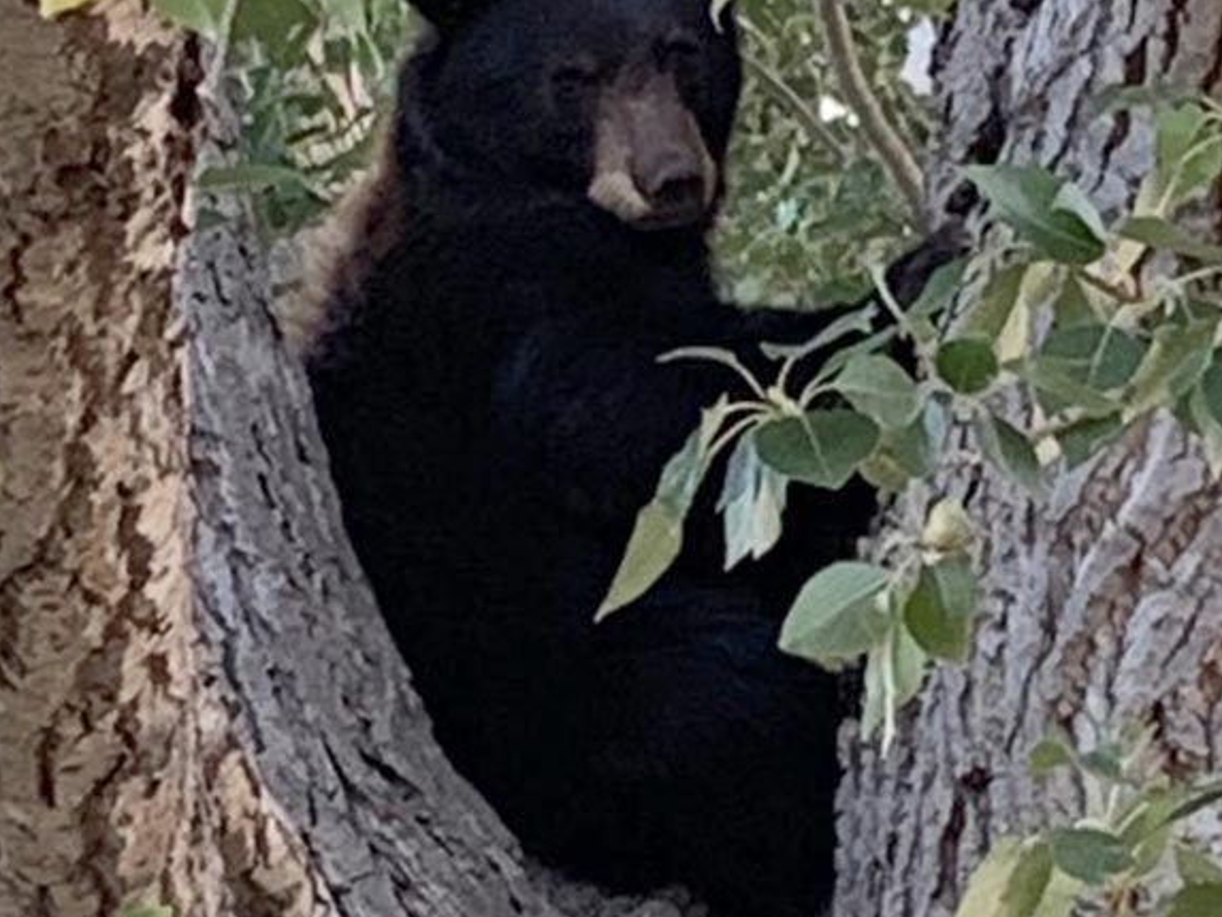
Which is the closer of the two, the thin twig at <860, 82> or the green leaf at <664, 517>? Reply in plain English.
Answer:
Out of the thin twig at <860, 82> and the green leaf at <664, 517>, closest to the camera is the green leaf.
Say how far the black bear at <574, 419> is from the thin twig at <860, 82>. Reply in plain English.
Answer:
The vector from the black bear at <574, 419> to the thin twig at <860, 82> has a length of 0.48m.
How long is the green leaf at <664, 517> from one end to the other? Reply in plain English.
Answer:
A ruler laid along the green leaf at <664, 517> would read about 0.13m.
Find the depth of the black bear. Reply in plain English.
Answer:
The black bear appears at a camera distance of 3.81m.
